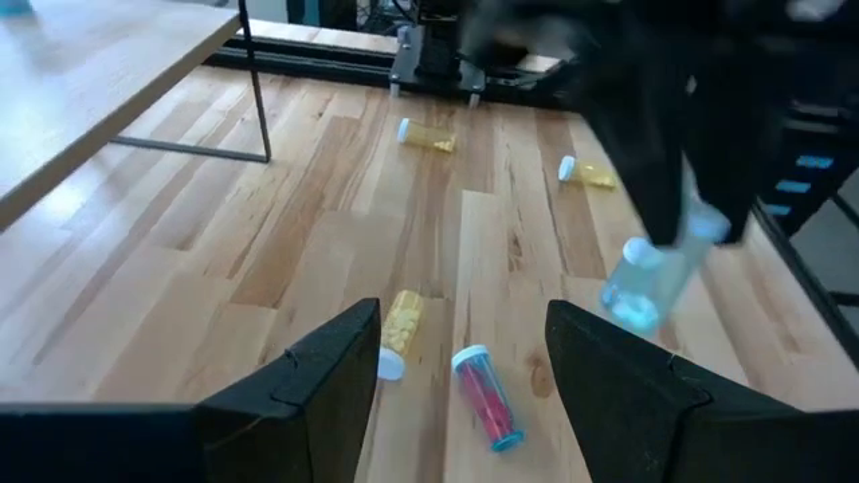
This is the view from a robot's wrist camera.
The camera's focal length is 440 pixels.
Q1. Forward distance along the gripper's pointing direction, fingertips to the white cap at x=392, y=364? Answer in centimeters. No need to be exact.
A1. 14 centimeters

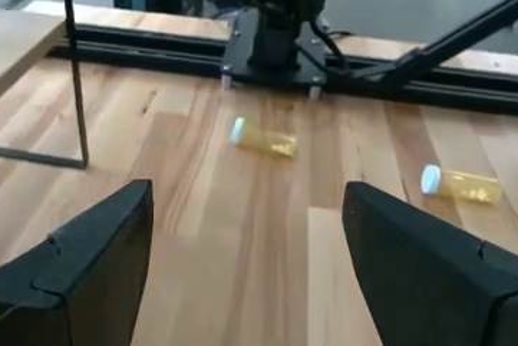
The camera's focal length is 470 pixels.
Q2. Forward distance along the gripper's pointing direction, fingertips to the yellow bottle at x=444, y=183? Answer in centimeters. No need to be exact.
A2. 28 centimeters

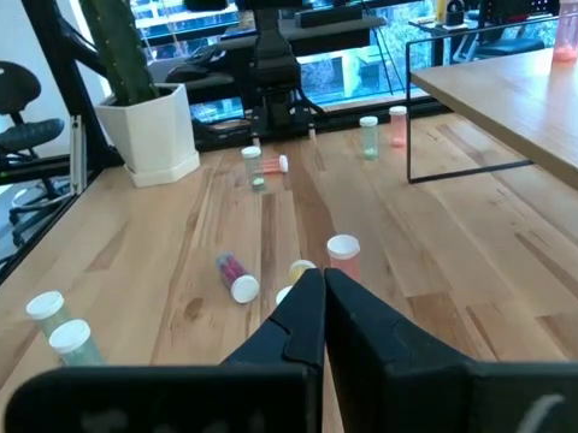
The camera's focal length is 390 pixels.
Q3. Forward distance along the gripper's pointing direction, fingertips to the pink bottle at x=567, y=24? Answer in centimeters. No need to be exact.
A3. 34 centimeters

